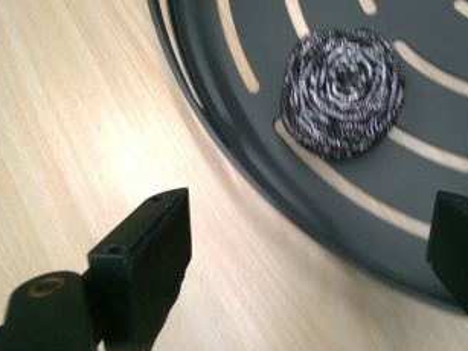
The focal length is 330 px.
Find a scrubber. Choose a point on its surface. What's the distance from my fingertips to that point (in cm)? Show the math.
Where the fingertips would meet: at (303, 202), depth ≈ 11.2 cm
Scrubber: at (343, 92), depth ≈ 15.5 cm
Forward = object depth − fingertip depth = 15.5 − 11.2 = 4.3 cm
Right of the fingertips ≈ 2.2 cm
Down from the fingertips ≈ -4.9 cm
Straight-line distance = √(forward² + right² + down²) = √(4.3² + 2.2² + (-4.9)²) = 6.9 cm
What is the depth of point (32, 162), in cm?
20.5
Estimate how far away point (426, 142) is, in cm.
18.0
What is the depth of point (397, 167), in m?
0.181
